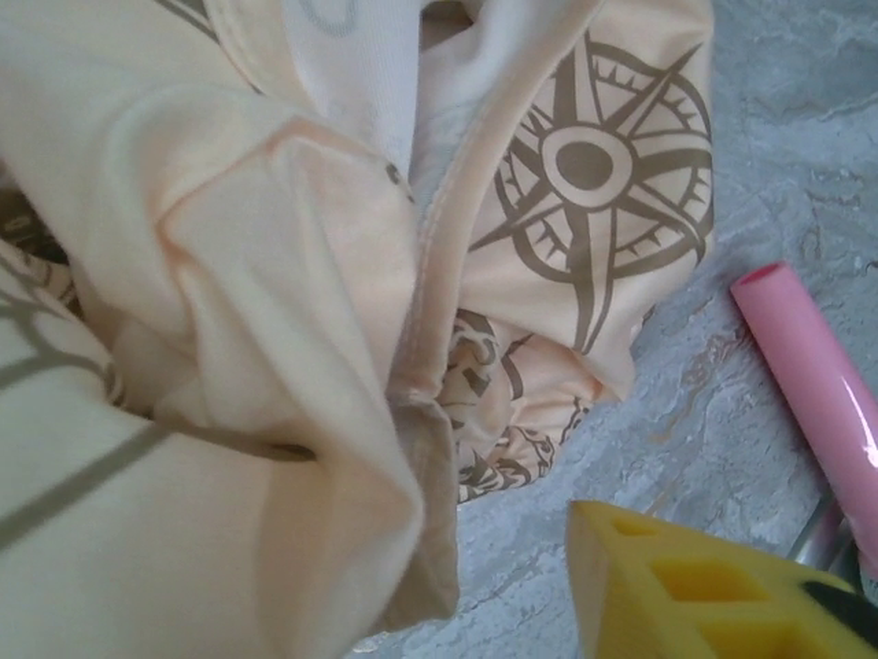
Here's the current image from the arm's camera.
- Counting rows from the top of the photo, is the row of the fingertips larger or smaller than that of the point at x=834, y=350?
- larger
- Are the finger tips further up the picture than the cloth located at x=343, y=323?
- no
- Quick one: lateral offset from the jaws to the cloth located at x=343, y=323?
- left by 1.4 cm
